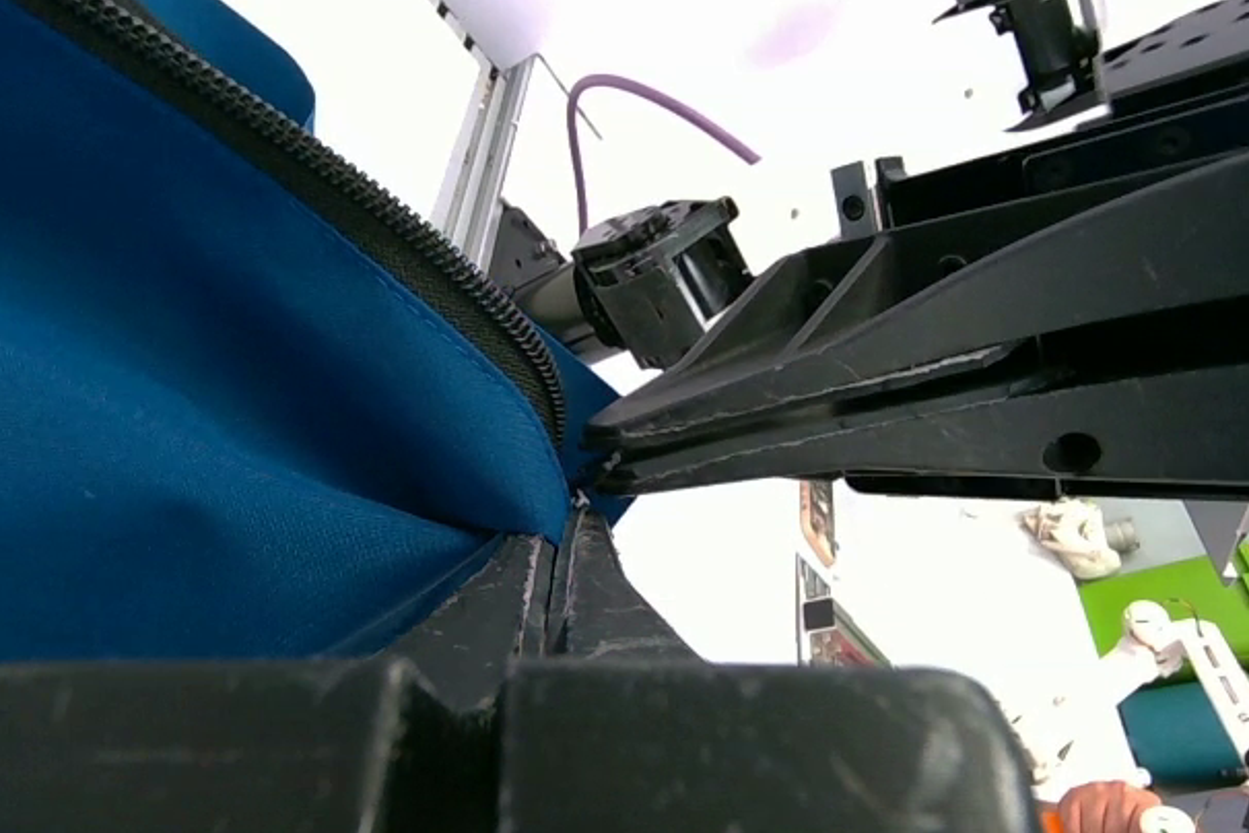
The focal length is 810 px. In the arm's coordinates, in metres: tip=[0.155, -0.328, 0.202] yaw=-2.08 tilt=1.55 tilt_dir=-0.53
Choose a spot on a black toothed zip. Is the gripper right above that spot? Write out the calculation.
Black toothed zip: pixel (363, 217)
Going straight down, the gripper lands at: (565, 527)
Error right in the image ≈ -0.060 m
Error up in the image ≈ 0.021 m
Image right, in the arm's axes = (cos(yaw), sin(yaw)) = (cos(-2.08), sin(-2.08)) = (-0.487, -0.873)
Image up, in the arm's axes = (-sin(yaw), cos(yaw)) = (0.873, -0.487)
Move = error right × image right + error up × image up = -0.060 × (-0.487, -0.873) + 0.021 × (0.873, -0.487) = (0.048, 0.042) m
Target = tip + move = (0.155, -0.328) + (0.048, 0.042) = (0.203, -0.286) m
Distance to move = √(0.048² + 0.042²) = 0.064 m
Lined up (within 0.02 m)? 0.064 ≥ 0.02, so no
